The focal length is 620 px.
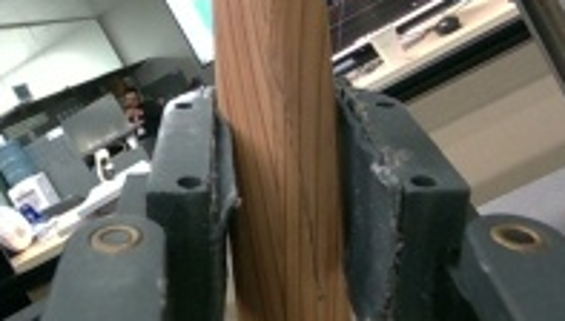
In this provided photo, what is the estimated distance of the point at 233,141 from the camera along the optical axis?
0.308 feet

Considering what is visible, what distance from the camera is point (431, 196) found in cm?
7.7

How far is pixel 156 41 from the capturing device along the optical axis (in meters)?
5.241

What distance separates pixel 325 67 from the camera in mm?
92

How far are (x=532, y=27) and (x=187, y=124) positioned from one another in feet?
0.335

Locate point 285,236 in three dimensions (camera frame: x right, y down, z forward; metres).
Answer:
(0.000, 0.011, 0.093)

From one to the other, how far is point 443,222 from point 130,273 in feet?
0.124

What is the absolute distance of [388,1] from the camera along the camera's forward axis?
225.6 centimetres

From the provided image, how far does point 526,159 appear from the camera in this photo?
185.3 centimetres

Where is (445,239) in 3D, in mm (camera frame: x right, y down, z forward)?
(20, 9, 80)

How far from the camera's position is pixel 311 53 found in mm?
90

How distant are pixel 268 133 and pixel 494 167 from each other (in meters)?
1.875

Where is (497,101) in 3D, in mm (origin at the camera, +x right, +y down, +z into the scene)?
(607, -171, 1819)

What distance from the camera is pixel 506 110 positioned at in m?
1.824

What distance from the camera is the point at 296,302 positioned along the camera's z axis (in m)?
0.094

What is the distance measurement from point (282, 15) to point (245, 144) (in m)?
0.020
